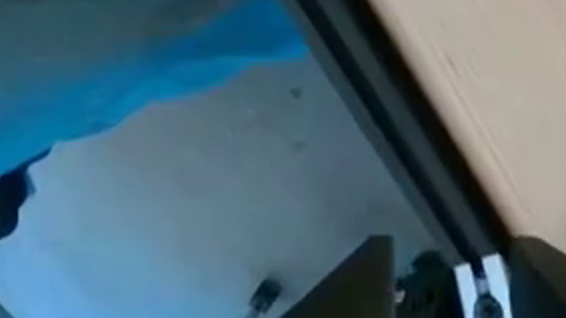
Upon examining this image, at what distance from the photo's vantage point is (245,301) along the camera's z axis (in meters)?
1.299

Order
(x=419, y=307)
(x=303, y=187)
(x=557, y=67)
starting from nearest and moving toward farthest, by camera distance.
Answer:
(x=557, y=67), (x=419, y=307), (x=303, y=187)

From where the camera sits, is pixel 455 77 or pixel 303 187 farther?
pixel 303 187

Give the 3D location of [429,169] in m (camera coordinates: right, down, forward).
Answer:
(0.052, 0.004, 0.224)

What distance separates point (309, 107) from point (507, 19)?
85.4cm

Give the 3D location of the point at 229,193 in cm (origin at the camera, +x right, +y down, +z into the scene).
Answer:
(-9.0, 6.0, 119.5)

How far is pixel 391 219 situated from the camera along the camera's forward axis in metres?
1.080

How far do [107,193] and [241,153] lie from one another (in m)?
0.321

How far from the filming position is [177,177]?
4.022 feet

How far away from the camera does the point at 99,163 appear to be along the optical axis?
1.291 m

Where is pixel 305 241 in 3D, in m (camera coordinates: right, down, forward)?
(0.044, 0.146, 1.173)

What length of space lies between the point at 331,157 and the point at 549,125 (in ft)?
2.845

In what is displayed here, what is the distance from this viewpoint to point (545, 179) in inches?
8.53

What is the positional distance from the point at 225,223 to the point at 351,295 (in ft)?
3.814

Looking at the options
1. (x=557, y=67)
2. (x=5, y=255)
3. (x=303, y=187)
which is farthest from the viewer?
(x=5, y=255)

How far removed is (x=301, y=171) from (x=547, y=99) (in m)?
0.909

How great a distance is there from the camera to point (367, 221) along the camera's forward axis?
110.1 cm

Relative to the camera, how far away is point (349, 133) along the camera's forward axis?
1041mm

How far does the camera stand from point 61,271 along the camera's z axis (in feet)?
4.838

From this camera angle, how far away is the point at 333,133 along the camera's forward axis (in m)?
1.053

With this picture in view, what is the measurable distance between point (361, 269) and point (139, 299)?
139.2 cm

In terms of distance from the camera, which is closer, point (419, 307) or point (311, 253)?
point (419, 307)

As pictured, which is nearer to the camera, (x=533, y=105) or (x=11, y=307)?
(x=533, y=105)
